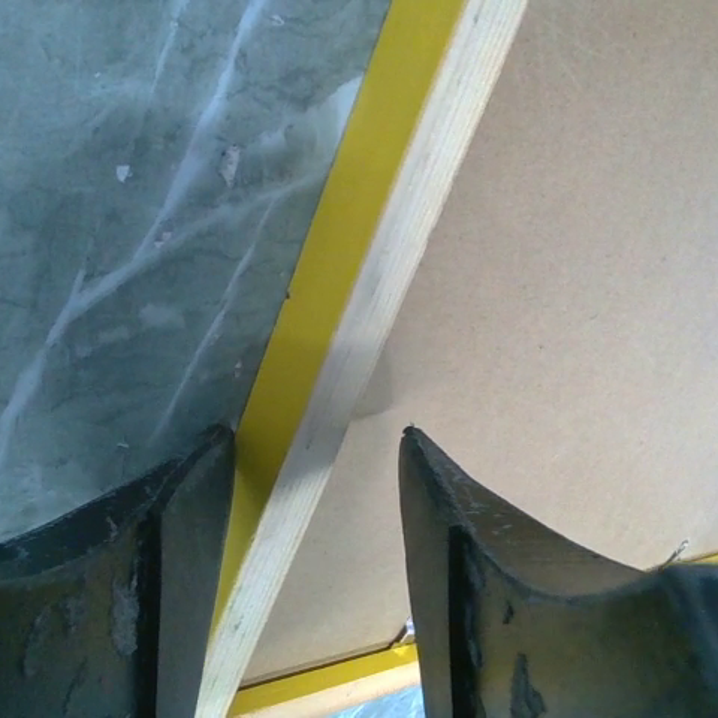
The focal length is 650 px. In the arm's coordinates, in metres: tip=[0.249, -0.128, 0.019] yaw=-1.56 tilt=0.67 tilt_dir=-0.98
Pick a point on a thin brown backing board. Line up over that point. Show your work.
Thin brown backing board: pixel (708, 216)
Where the gripper would land: (312, 438)
Gap right in the picture: about 0.149 m
Gap up in the picture: about 0.026 m
Picture right, in the arm's axes = (cos(yaw), sin(yaw)) = (cos(-1.56), sin(-1.56)) = (0.011, -1.000)
Picture up, in the arm's axes = (-sin(yaw), cos(yaw)) = (1.000, 0.011)
Move = gap right * picture right + gap up * picture up = 0.149 * (0.011, -1.000) + 0.026 * (1.000, 0.011) = (0.028, -0.149) m
New position = tip + move = (0.249, -0.128) + (0.028, -0.149) = (0.277, -0.277) m
Distance to move = sqrt(0.028^2 + (-0.149)^2) = 0.152 m
Lined up already (within 0.02 m)? 0.152 >= 0.02, so no
